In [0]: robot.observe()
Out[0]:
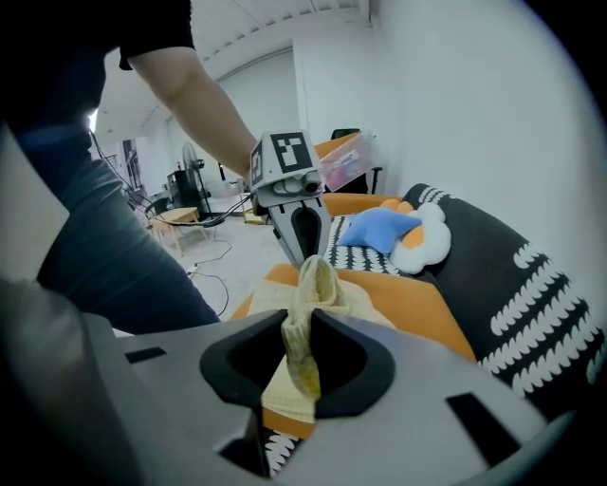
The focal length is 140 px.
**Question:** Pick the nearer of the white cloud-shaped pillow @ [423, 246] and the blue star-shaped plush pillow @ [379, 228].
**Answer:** The white cloud-shaped pillow.

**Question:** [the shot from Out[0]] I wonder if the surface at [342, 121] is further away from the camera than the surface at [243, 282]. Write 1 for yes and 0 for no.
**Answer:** 1

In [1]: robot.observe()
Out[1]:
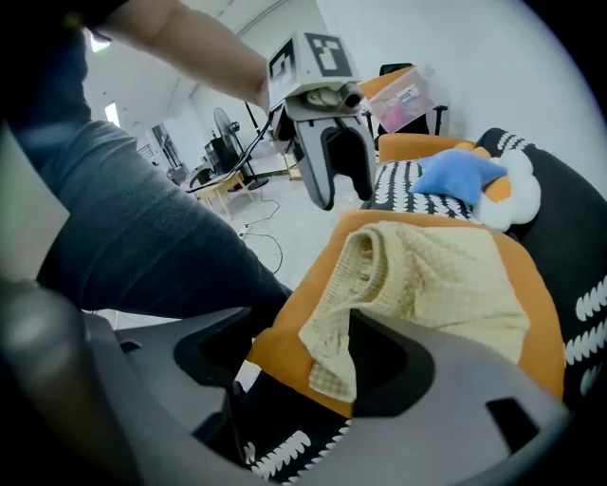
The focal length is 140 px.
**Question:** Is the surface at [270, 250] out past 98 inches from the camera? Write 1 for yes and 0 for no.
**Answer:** 0

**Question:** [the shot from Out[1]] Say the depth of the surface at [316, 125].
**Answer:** 4.8 inches.

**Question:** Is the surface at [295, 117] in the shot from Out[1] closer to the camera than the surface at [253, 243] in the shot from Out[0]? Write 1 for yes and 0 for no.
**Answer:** 1

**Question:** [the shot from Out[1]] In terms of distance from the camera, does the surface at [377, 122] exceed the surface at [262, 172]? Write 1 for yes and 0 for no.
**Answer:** 0

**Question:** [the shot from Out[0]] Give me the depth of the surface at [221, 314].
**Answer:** 32.1 inches.

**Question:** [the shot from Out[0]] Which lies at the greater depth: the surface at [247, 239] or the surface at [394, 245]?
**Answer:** The surface at [247, 239].

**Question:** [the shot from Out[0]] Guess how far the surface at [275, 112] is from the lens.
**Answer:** 60.0 inches.

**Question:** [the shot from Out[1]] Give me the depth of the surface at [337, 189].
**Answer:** 58.2 inches.

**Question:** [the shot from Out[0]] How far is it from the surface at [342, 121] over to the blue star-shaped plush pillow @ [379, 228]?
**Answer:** 58.4 inches.

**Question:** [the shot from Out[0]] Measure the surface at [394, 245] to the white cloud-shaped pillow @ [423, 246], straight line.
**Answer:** 4.5 inches.

